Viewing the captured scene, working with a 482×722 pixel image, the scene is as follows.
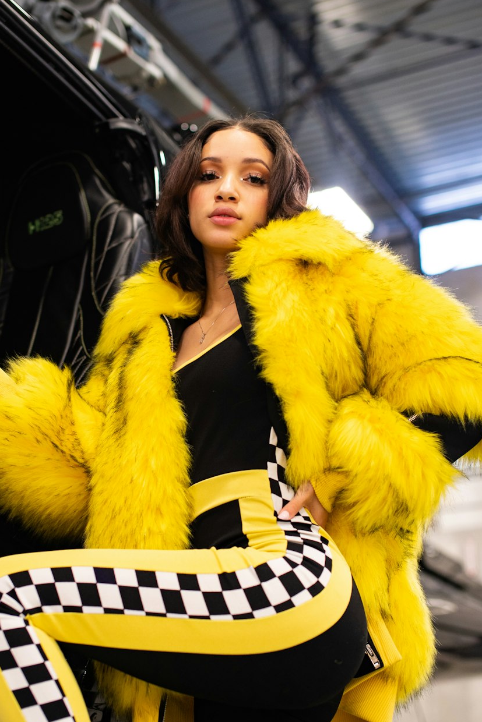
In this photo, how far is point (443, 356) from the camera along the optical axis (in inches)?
51.3

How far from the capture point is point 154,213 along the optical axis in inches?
78.8

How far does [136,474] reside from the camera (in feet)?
4.37

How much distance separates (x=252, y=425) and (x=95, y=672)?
0.48 m

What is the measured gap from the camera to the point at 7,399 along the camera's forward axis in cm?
141

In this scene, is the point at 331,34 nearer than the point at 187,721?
No

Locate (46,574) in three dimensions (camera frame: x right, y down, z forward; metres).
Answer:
(-0.26, 0.29, 1.07)

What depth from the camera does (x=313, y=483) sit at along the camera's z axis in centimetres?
129

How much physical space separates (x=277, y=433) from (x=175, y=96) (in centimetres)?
309

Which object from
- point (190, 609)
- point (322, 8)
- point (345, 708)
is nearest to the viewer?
point (190, 609)

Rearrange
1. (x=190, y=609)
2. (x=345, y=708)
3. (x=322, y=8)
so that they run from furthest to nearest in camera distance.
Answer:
(x=322, y=8) > (x=345, y=708) > (x=190, y=609)

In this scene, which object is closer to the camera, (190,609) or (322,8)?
(190,609)

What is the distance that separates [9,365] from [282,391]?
0.70 metres

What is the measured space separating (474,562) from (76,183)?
20.3 feet

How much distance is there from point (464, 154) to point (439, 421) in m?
7.85

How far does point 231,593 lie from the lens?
3.66 feet

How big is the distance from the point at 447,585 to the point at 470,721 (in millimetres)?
1219

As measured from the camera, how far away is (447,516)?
26.5 ft

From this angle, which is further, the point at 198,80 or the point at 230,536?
the point at 198,80

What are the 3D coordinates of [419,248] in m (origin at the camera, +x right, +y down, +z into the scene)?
(2.20, -1.38, 9.83)

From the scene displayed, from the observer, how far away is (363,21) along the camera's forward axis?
21.4ft

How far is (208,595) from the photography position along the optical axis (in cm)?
111

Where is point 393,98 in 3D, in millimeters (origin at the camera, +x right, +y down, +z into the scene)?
(1439, -2488, 7600)
